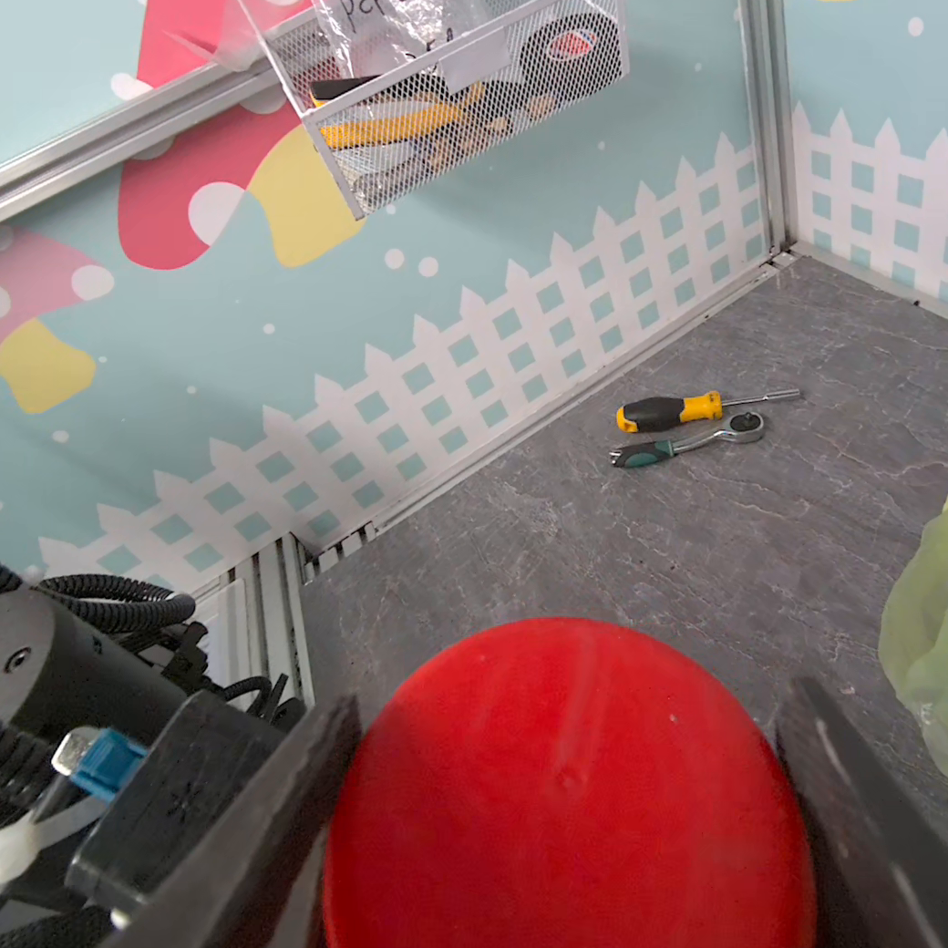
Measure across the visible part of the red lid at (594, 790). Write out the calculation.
True span ~ 5.3 cm
Edge pixels: (344, 790), (791, 790)
Apparent span = 791 - 344 = 447 px
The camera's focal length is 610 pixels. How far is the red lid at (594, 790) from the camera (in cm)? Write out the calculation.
Depth = focal length * true span / apparent span = 610 * 5.3 / 447 = 7.2 cm
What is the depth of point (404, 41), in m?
0.47
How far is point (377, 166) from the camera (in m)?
0.45
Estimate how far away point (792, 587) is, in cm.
49.0
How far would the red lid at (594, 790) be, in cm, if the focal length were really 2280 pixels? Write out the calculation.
Depth = focal length * true span / apparent span = 2280 * 5.3 / 447 = 27.0 cm
